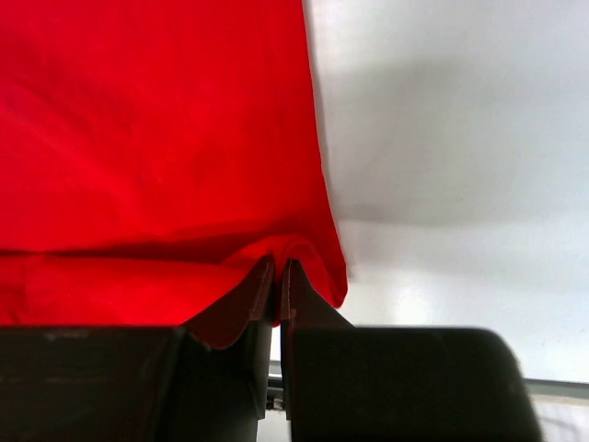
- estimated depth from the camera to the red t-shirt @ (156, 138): 5.6 inches
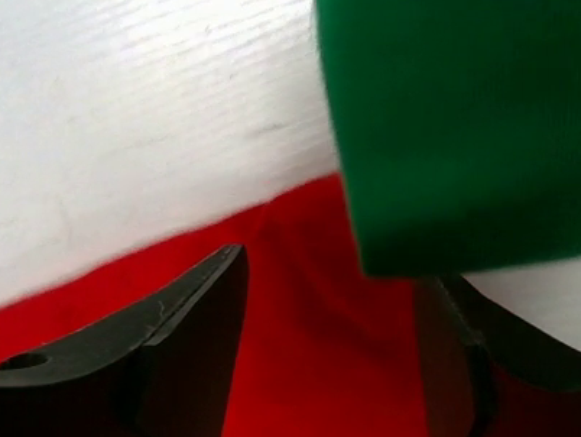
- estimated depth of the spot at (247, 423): 7.6 inches
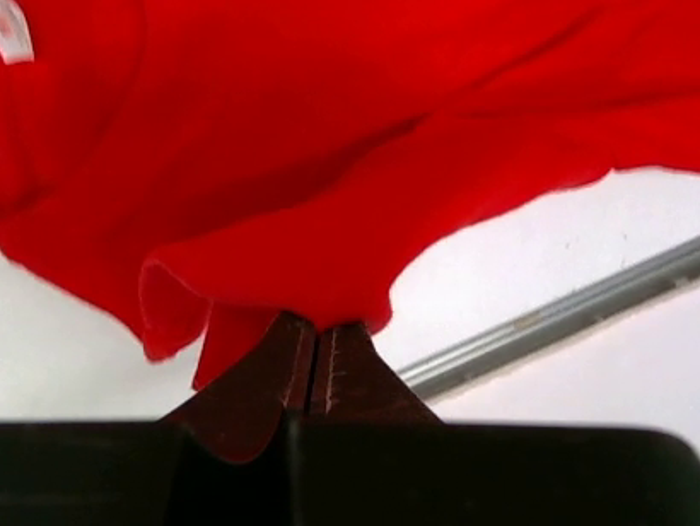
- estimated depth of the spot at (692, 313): 17.3 inches
